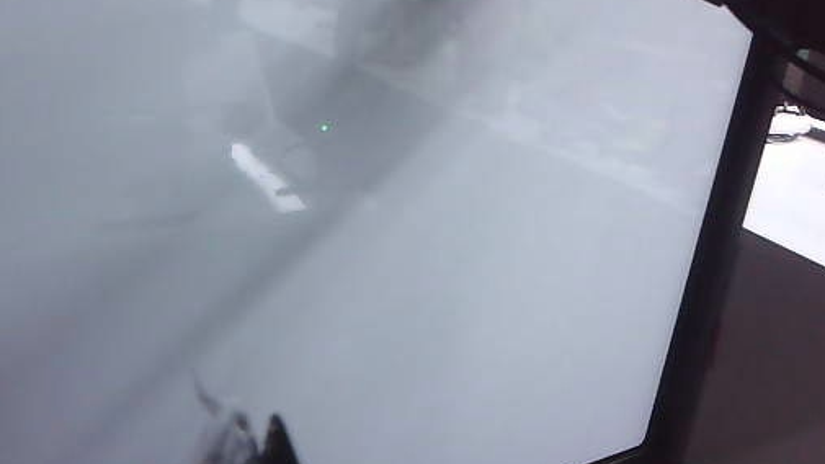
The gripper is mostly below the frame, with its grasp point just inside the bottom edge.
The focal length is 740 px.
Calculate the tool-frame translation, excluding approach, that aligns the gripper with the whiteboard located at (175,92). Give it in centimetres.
left: 7.2 cm, then down: 8.2 cm
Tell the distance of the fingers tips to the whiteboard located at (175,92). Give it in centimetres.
30.6 cm
